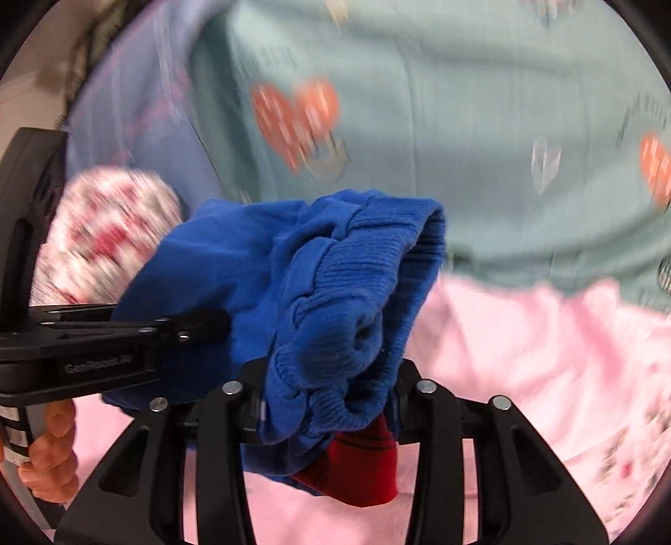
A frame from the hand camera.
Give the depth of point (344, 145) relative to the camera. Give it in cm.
31.2cm.

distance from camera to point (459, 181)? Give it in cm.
27.4cm.

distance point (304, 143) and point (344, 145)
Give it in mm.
63mm.

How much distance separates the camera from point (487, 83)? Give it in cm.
19.5cm.

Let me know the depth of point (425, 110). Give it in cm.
24.6cm.

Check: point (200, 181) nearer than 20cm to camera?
No.

